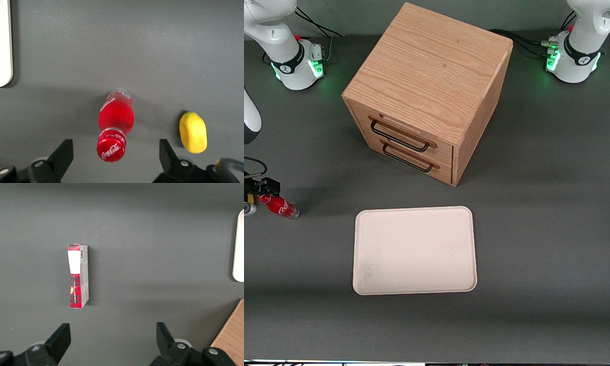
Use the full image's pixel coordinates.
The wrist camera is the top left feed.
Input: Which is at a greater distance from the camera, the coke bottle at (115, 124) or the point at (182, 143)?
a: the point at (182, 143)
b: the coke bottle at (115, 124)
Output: a
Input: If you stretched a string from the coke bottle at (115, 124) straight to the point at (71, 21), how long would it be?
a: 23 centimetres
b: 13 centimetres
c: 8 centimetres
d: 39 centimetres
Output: a
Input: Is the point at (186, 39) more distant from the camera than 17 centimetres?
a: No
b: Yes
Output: b
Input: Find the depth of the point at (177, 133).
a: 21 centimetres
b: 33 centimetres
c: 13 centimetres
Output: b
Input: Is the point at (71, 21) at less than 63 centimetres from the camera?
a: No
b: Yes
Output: b
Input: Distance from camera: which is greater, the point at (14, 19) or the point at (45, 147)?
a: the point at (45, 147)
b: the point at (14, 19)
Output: a
